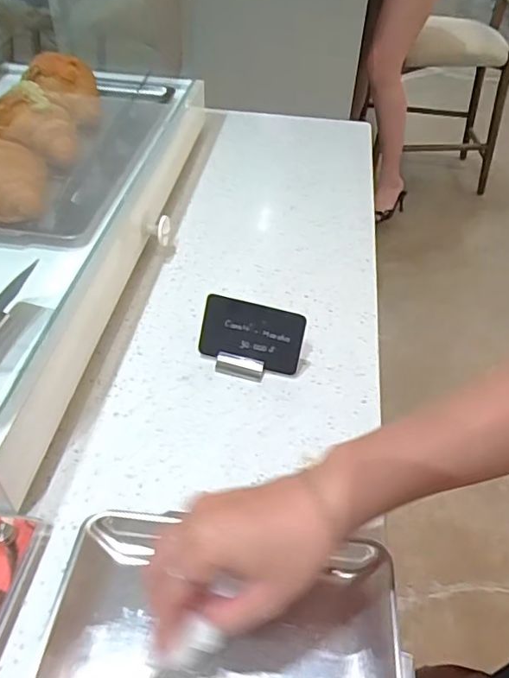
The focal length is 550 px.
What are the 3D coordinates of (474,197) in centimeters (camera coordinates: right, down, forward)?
(77.3, -49.7, 193.8)

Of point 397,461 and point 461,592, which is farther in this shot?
point 461,592

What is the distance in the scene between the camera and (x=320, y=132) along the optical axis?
2.552ft

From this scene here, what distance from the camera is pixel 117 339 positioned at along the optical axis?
1.624ft

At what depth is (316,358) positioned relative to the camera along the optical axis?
0.486 meters

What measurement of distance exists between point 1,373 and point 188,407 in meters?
0.141

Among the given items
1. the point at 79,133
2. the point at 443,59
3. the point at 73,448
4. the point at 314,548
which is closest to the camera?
the point at 314,548

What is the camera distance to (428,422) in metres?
0.290

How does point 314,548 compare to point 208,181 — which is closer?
point 314,548

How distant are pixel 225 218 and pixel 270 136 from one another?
0.665 feet

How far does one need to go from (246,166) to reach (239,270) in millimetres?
212

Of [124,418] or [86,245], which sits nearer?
[124,418]

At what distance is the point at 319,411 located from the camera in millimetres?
445

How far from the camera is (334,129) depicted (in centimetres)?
78.8

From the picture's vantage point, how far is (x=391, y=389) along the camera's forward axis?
4.556 feet

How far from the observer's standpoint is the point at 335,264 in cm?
58.1

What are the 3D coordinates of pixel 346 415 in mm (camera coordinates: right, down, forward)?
(74, 61, 443)

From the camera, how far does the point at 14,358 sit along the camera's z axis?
1.272 ft

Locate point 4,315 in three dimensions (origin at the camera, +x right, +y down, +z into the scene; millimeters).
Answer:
(-183, -17, 405)

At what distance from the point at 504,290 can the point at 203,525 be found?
1.604 metres

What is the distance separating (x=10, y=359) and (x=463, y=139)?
199.9 cm

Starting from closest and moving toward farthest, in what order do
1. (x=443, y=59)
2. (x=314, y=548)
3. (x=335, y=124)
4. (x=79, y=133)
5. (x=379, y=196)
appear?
(x=314, y=548)
(x=79, y=133)
(x=335, y=124)
(x=443, y=59)
(x=379, y=196)

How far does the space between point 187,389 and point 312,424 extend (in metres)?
0.107
